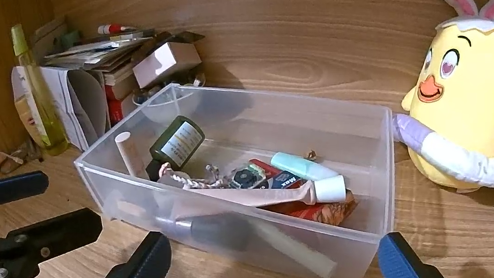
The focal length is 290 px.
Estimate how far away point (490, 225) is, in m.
0.22
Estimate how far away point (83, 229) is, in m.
0.12
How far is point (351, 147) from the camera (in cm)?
30.1
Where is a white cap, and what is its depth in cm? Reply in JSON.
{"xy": [330, 190], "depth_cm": 21.7}
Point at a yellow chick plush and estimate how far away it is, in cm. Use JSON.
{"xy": [468, 103], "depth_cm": 19.6}
